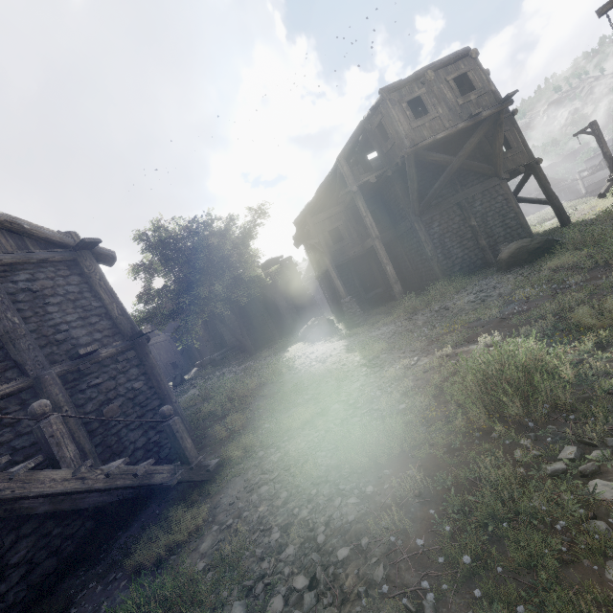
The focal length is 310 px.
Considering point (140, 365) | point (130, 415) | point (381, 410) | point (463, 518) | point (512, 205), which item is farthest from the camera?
point (512, 205)

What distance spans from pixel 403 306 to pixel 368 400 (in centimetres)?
834

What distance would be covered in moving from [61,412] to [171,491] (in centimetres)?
299

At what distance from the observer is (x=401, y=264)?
1986 cm

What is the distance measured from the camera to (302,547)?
146 inches

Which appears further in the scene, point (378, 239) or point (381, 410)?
point (378, 239)

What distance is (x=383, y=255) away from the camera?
52.0ft

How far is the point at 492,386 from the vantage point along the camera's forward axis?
15.0 ft

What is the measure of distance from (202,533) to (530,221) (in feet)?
124

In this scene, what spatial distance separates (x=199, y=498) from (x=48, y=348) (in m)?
4.89

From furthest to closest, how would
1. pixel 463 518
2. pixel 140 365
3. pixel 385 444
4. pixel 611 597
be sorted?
pixel 140 365 → pixel 385 444 → pixel 463 518 → pixel 611 597

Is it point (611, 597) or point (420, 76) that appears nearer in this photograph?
point (611, 597)

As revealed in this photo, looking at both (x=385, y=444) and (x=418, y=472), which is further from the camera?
(x=385, y=444)

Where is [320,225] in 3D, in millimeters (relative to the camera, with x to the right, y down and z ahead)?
(829, -4832, 18297)

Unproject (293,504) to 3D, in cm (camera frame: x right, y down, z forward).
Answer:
(-19, 295, 457)

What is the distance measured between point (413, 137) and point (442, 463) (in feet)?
45.9

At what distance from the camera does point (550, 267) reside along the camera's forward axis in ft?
32.8

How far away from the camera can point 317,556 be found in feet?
11.3

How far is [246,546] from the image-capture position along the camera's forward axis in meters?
4.09

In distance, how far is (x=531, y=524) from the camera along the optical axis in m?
2.73

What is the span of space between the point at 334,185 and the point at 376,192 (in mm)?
3316

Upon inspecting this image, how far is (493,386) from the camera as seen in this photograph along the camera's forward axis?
4.57 metres

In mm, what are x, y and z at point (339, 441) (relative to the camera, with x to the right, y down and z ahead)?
(614, 2501, 5695)
